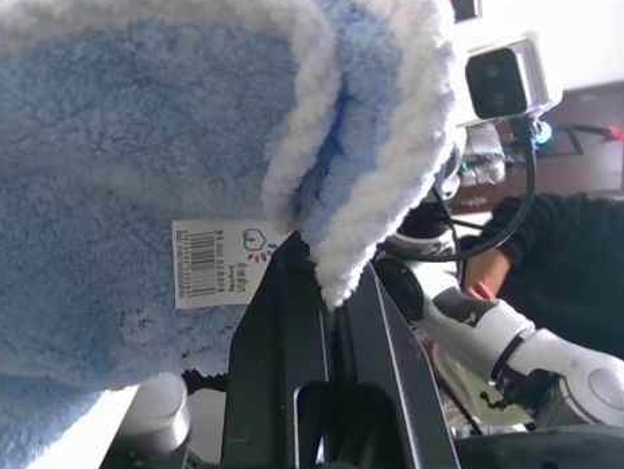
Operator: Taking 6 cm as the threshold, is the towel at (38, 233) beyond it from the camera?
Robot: Yes
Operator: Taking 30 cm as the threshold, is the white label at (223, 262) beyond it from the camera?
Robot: No
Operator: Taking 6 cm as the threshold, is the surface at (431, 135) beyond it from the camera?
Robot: Yes
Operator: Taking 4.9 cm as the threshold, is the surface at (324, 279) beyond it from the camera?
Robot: Yes
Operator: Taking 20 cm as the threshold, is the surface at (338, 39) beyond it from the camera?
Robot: No
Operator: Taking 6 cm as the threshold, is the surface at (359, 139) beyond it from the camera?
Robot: Yes
